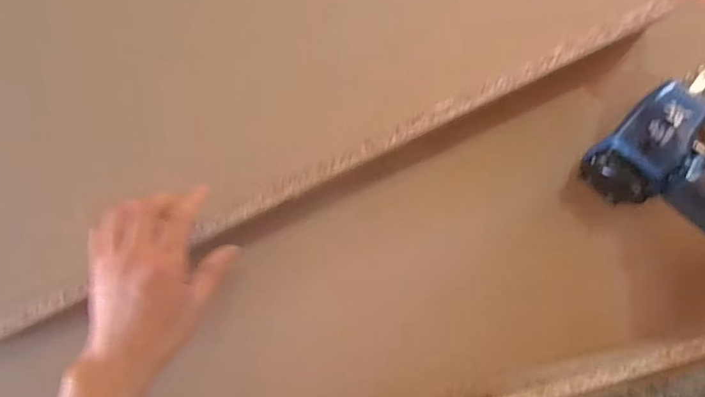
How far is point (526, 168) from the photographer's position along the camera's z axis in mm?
497

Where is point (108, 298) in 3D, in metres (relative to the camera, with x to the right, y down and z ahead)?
(-0.198, 0.081, 0.377)

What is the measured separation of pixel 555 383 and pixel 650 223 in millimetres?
195

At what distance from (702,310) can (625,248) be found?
0.092 m

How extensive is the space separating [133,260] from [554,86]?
1.367ft

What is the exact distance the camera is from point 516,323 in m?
0.489

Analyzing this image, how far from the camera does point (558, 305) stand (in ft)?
1.594

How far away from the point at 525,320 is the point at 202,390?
0.340 metres

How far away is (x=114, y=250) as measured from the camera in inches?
15.11

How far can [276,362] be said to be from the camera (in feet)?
1.645

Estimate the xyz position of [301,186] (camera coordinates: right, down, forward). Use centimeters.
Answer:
(-4.9, -1.0, 45.0)

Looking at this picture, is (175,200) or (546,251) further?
(546,251)

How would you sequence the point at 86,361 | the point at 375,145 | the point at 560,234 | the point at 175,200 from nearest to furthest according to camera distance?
1. the point at 86,361
2. the point at 175,200
3. the point at 375,145
4. the point at 560,234

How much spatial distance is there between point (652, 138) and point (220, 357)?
0.451m

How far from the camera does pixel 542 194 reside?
49.7 cm

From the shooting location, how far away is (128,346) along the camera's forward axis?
370mm

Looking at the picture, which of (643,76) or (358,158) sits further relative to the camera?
(643,76)

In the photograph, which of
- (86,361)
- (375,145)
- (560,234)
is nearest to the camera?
(86,361)

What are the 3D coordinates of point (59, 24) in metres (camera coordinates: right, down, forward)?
(-0.280, -0.163, 0.466)

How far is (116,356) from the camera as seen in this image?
0.365 meters

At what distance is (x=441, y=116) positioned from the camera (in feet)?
1.482

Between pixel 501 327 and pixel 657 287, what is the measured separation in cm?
16.1

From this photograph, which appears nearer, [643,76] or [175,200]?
[175,200]
